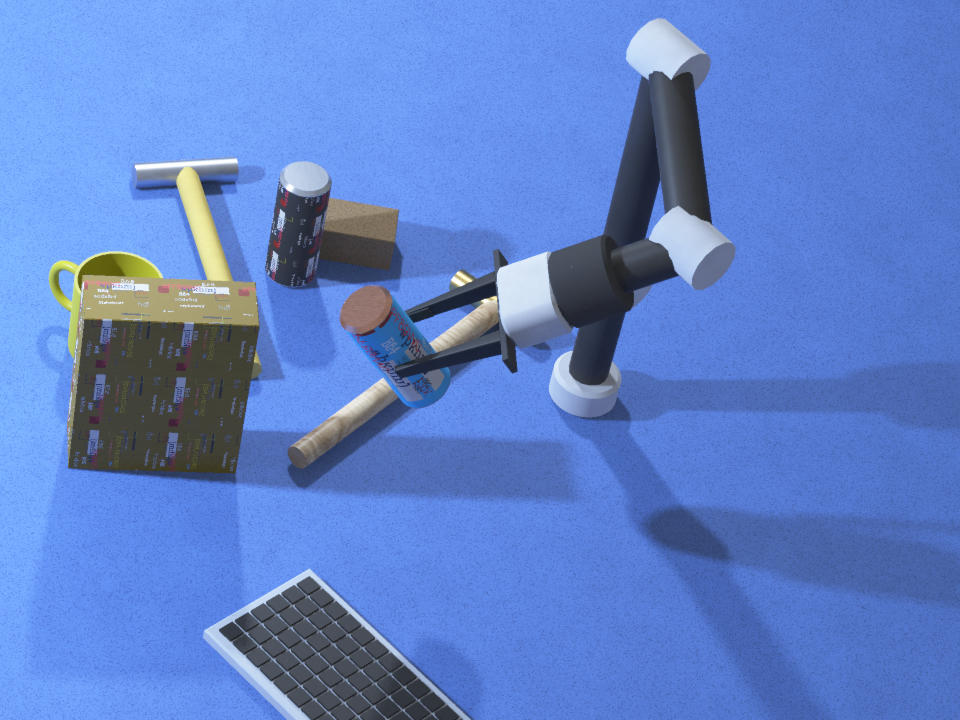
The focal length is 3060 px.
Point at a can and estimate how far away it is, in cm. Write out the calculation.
Location: (392, 344)
Edge pixels: (372, 364), (417, 329)
Apparent size = √((417 - 372)² + (364 - 329)²) = 57 px
Physical size ≈ 5.2 cm
Distance = focal length × physical size / apparent size = 3060 × 5.2 / 57 = 279.2 cm
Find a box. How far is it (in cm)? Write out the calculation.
Location: (161, 374)
Edge pixels: (72, 371), (250, 379)
Apparent size = √((250 - 72)² + (379 - 371)²) = 178 px
Physical size ≈ 16.6 cm
Distance = focal length × physical size / apparent size = 3060 × 16.6 / 178 = 285.4 cm
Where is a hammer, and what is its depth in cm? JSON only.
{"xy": [196, 206], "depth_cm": 318.4}
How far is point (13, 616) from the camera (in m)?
2.785
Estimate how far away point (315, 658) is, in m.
2.787
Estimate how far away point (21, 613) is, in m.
2.789
